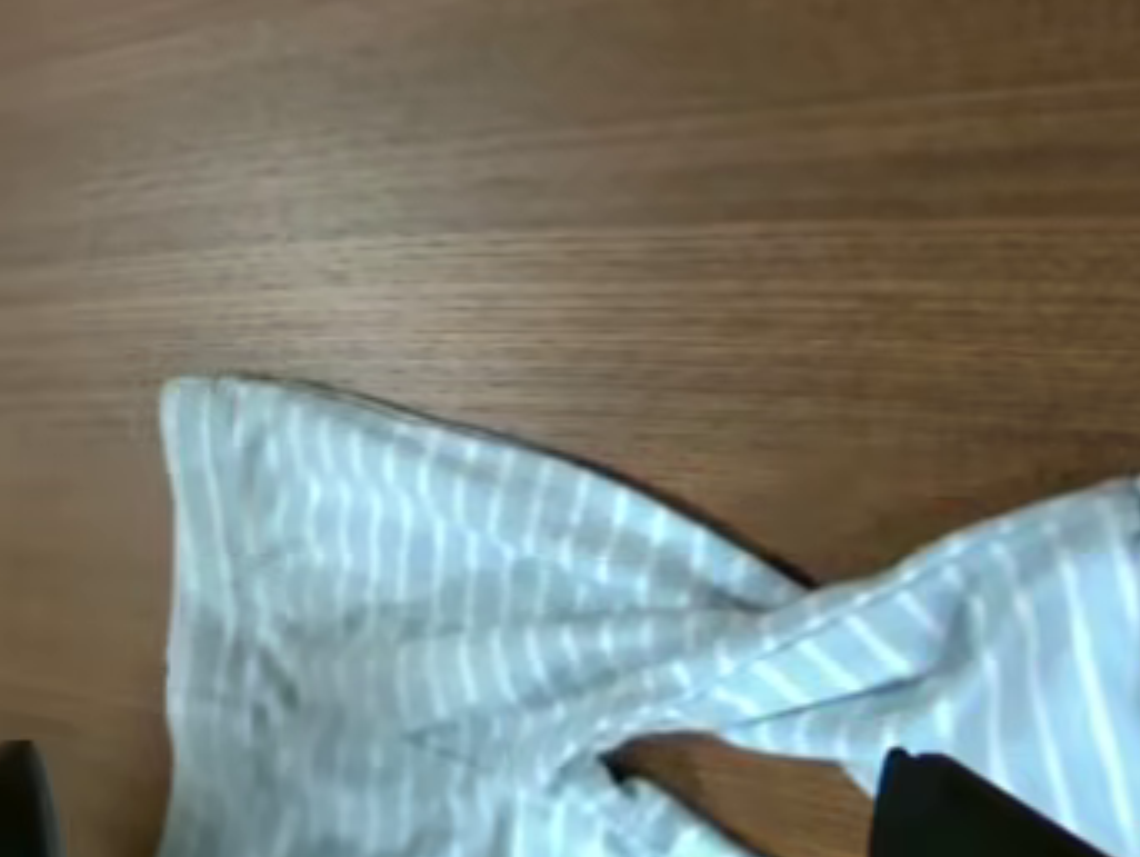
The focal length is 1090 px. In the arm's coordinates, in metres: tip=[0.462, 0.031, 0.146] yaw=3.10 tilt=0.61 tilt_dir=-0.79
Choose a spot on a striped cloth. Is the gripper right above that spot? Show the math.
Striped cloth: pixel (458, 618)
Spot straight below the gripper: (822, 547)
Offset right in the image ≈ -0.092 m
Offset up in the image ≈ -0.026 m
Image right, in the arm's axes = (cos(yaw), sin(yaw)) = (cos(3.10), sin(3.10)) = (-0.999, 0.042)
Image up, in the arm's axes = (-sin(yaw), cos(yaw)) = (-0.042, -0.999)
Move = offset right × image right + offset up × image up = -0.092 × (-0.999, 0.042) + (-0.026) × (-0.042, -0.999) = (0.093, 0.022) m
Goal = tip + move = (0.462, 0.031) + (0.093, 0.022) = (0.555, 0.053) m
Length of the move = √(0.093² + 0.022²) = 0.096 m
Lined up (within 0.02 m)? 0.096 ≥ 0.02, so no
